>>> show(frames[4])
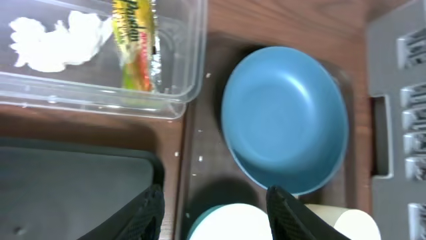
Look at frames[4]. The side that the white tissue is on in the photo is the left.
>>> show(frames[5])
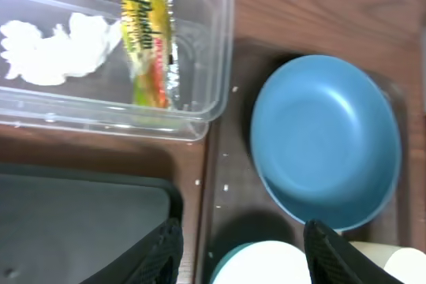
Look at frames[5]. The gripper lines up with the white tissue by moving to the left.
